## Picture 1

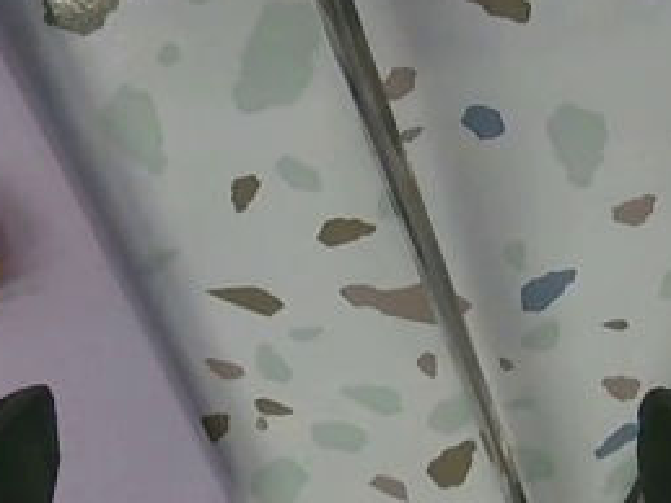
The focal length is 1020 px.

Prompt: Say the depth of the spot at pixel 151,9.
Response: 21.0 cm

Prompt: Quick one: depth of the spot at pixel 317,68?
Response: 21.6 cm

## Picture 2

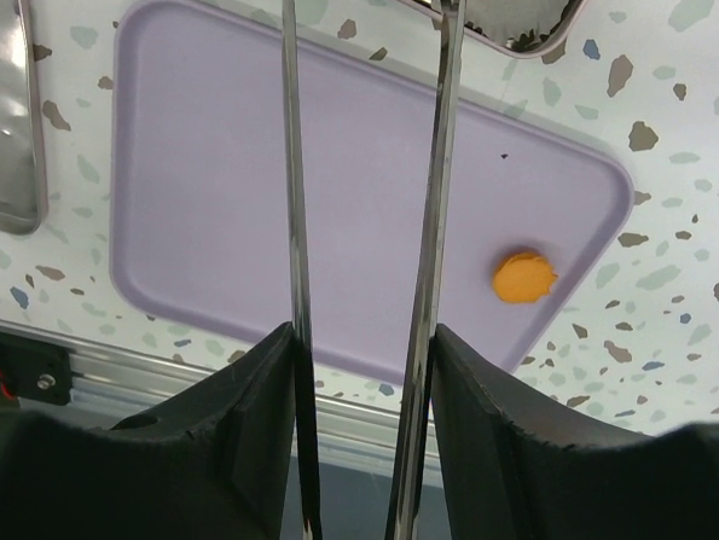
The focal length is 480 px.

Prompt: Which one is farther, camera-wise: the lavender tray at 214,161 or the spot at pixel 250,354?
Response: the lavender tray at 214,161

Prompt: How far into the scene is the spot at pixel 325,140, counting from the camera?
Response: 28.3 cm

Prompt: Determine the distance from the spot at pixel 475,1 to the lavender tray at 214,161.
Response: 17.3 cm

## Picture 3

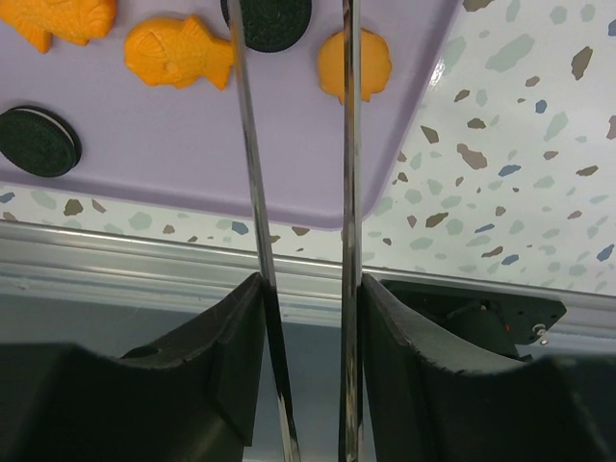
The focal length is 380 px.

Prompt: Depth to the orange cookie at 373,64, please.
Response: 20.7 cm

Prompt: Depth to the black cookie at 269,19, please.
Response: 19.5 cm

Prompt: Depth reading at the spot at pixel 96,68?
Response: 21.8 cm

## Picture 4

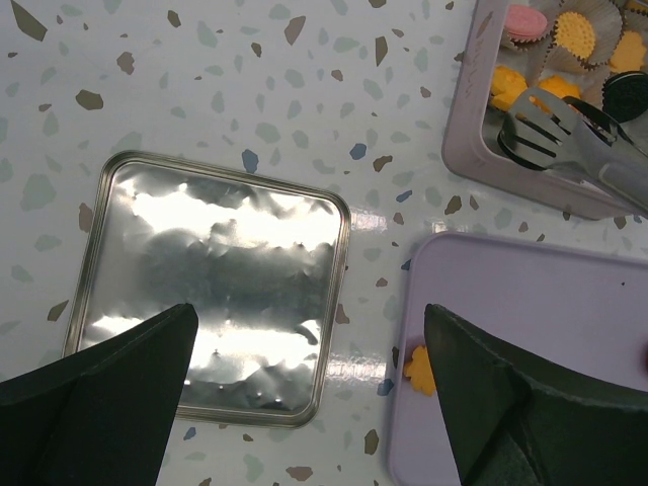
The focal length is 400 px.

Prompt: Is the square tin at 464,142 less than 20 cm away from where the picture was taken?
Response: nope

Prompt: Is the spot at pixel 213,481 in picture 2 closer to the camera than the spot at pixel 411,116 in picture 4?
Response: yep

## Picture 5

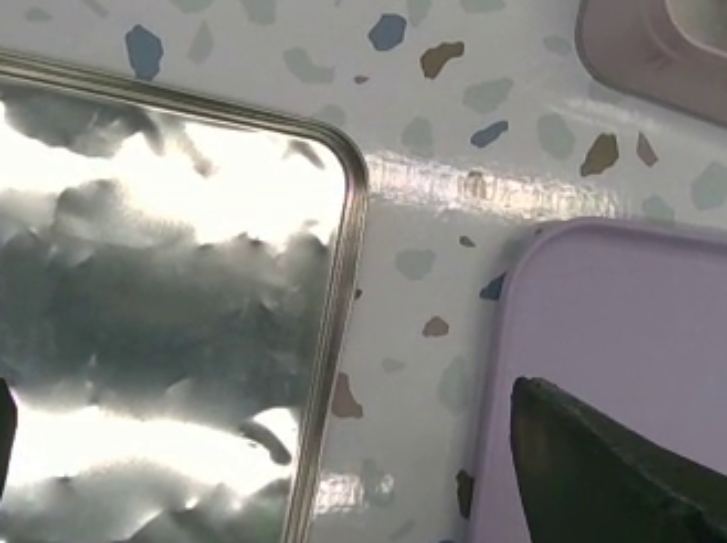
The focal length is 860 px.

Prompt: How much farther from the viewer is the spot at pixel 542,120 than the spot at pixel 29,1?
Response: 4.7 cm

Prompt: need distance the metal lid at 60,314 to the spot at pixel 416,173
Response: 13.6 cm

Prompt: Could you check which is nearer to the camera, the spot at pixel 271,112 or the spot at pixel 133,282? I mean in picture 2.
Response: the spot at pixel 271,112

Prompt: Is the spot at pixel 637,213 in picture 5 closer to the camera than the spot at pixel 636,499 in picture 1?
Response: nope

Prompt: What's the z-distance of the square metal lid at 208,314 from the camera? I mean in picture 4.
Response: 29.8 cm

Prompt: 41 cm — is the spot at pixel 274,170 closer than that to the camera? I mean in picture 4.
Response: yep

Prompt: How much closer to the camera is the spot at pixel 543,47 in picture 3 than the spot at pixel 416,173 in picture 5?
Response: 9.5 cm

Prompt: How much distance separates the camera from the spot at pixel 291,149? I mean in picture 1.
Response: 22.8 cm

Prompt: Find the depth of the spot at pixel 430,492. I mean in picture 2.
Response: 47.9 cm

